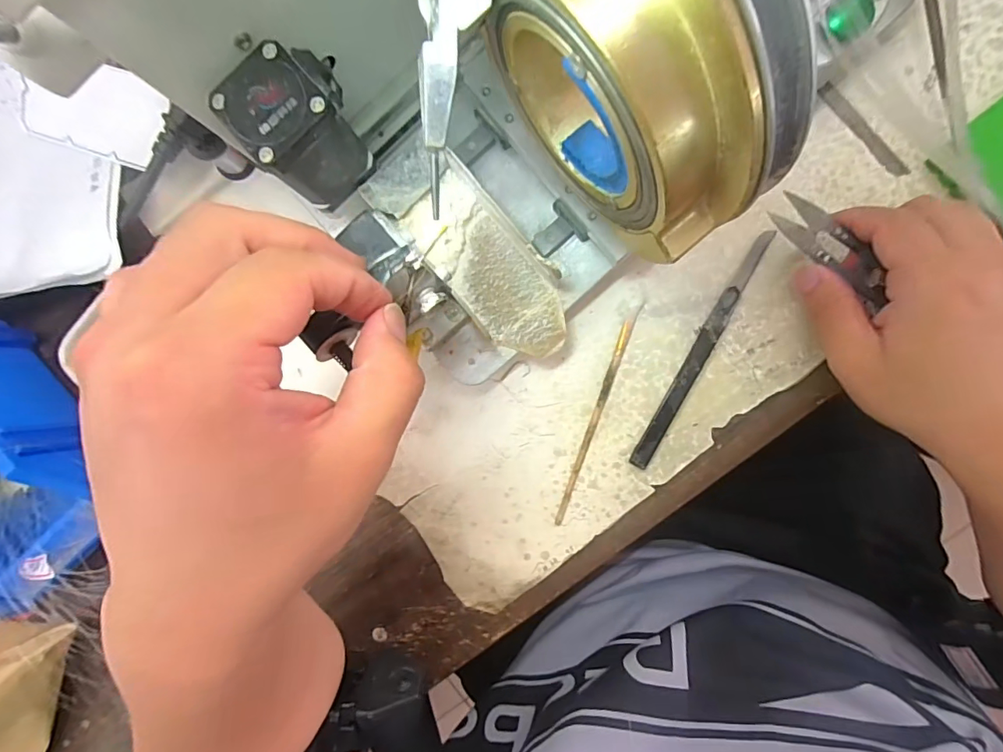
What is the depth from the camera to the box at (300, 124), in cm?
22.9
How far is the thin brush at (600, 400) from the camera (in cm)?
30.9
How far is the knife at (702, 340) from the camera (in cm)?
30.1
